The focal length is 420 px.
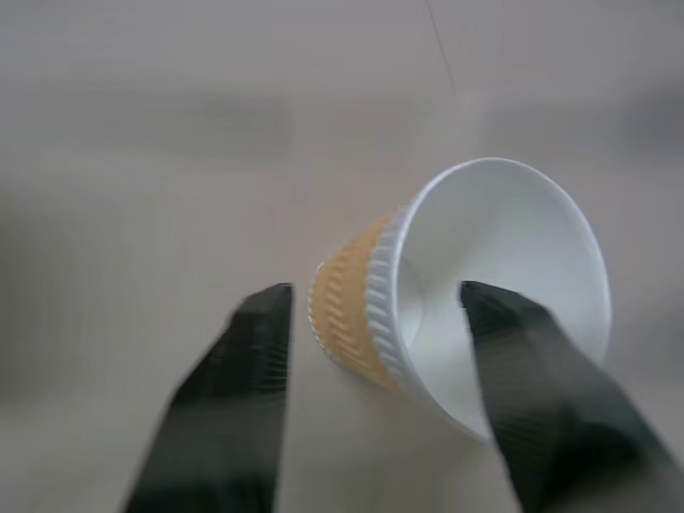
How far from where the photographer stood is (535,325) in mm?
74

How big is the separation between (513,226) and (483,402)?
69 millimetres

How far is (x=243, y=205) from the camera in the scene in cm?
17.4

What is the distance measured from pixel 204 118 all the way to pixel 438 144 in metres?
0.118

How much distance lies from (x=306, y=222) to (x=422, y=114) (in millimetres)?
90

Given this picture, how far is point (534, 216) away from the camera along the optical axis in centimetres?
13.0

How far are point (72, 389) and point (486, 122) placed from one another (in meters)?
0.234

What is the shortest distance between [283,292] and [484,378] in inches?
1.91

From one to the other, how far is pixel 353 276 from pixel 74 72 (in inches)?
5.02

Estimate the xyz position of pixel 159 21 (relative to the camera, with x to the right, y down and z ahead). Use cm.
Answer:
(-7.1, -9.4, 16.7)

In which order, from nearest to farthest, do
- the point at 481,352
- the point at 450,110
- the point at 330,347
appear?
the point at 481,352 → the point at 330,347 → the point at 450,110

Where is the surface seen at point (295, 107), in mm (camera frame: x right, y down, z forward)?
(-19, -67, 188)

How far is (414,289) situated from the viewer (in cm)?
18.7

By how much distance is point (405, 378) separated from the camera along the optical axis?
0.110 meters

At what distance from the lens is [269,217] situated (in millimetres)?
178

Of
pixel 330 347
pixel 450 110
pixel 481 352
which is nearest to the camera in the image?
pixel 481 352

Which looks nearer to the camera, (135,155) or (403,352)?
(403,352)

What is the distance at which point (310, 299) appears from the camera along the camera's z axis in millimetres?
180

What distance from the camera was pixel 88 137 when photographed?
15.3cm

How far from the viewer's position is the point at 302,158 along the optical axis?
187 millimetres

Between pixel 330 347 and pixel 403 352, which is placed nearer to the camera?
pixel 403 352

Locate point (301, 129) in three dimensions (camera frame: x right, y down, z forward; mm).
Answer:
(-16, -57, 189)

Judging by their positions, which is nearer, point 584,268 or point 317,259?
point 584,268
